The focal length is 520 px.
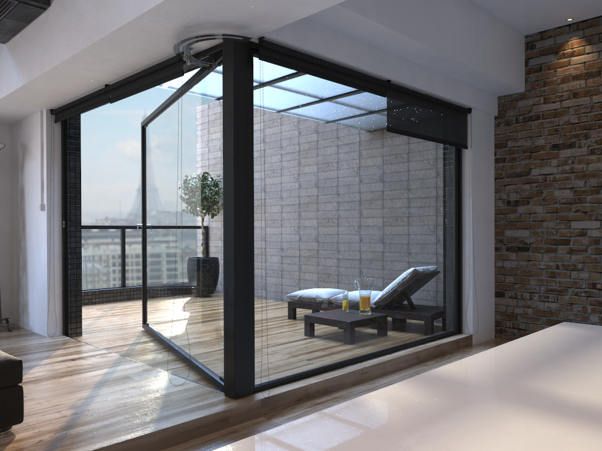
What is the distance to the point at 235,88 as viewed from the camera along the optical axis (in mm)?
2928

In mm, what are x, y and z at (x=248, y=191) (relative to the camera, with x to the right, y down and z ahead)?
(-303, -241, 3002)

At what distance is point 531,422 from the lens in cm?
67

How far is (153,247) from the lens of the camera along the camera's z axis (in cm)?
484

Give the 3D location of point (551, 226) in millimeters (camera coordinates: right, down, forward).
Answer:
(2249, -64, 4675)

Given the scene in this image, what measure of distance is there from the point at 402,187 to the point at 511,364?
331cm

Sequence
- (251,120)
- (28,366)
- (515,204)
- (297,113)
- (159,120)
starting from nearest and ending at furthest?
(251,120)
(297,113)
(28,366)
(159,120)
(515,204)

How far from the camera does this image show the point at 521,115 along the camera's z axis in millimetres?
4856

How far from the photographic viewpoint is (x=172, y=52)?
3.21m

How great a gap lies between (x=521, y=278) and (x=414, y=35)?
256cm

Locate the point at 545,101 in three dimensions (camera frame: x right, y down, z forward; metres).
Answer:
(2.21, -1.20, 4.71)

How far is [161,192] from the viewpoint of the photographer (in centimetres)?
452

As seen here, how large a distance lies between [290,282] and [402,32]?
1793 mm

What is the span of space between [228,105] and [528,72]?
321 cm

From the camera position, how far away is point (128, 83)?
3720 millimetres

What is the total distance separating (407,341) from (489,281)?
127 centimetres

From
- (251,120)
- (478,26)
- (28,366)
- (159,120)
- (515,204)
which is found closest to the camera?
(251,120)

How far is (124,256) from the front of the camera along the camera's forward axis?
739 centimetres

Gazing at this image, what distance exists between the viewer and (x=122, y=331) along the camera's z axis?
5119mm

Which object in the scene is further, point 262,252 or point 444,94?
point 444,94

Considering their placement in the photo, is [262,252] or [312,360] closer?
[262,252]

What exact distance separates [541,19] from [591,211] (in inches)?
66.7

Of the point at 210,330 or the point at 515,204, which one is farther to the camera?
the point at 515,204
